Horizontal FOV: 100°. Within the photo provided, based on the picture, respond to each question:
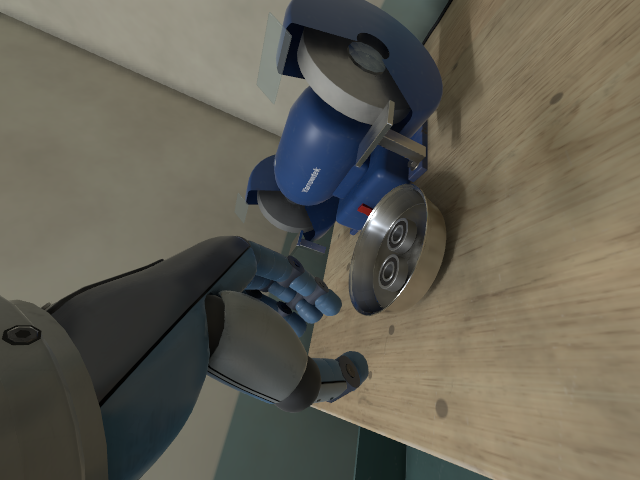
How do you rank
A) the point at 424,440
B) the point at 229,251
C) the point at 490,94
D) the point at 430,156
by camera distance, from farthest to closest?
the point at 430,156
the point at 490,94
the point at 424,440
the point at 229,251

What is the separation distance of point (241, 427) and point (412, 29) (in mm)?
808

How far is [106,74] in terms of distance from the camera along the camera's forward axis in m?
0.673

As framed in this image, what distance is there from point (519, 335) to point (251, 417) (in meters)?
0.493

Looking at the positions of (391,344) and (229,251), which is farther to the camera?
(391,344)

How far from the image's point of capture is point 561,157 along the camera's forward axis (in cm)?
18.2

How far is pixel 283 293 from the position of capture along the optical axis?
164 mm

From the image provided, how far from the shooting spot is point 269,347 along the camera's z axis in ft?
0.257

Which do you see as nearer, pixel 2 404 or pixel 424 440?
pixel 2 404

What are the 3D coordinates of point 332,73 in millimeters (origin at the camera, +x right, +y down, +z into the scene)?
(12, -164, 264)

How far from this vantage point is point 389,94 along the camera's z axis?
0.286 m

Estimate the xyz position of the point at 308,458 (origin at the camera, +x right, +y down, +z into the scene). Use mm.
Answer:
(-22, 410, 502)

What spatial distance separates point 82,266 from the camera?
1.627 feet

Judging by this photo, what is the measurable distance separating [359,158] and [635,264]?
0.208 m

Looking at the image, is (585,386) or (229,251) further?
(585,386)

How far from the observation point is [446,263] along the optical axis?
25.1 cm

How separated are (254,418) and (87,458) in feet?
1.814

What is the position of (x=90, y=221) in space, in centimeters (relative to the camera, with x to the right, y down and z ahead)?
(-45.4, -3.7, 53.0)

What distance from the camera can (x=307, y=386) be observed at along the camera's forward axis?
88mm

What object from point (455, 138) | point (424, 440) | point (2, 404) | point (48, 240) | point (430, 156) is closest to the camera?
point (2, 404)

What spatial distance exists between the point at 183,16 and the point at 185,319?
75.3 centimetres

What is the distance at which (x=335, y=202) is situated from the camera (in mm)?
544
